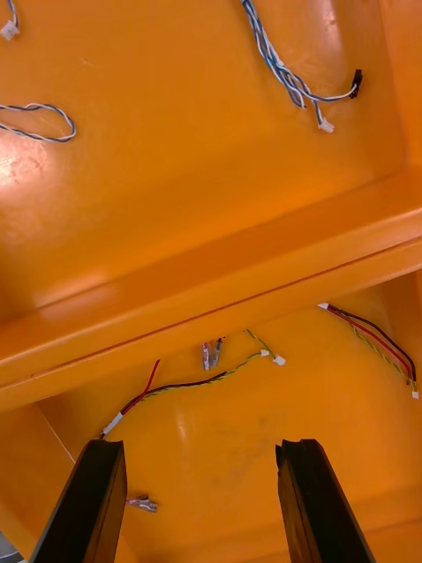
How far from the camera would you say the spot at pixel (184, 39) is?
Answer: 194 millimetres
I'd like the distance from the camera to the spot at pixel (119, 169).
Answer: 216 millimetres
Now find how far the spot at pixel (263, 344) is from the spot at pixel (119, 169).
Answer: 156 millimetres
How far away does the spot at pixel (189, 497) sit from the point where this was shot?
Answer: 305 millimetres
Depth estimate for the spot at pixel (263, 344), please.
Answer: 257 millimetres
Is the spot at pixel (336, 244) more remote from the camera than the spot at pixel (237, 251)?
Answer: nope
Estimate the distance between the camera and the spot at pixel (403, 267).
Answer: 174 millimetres
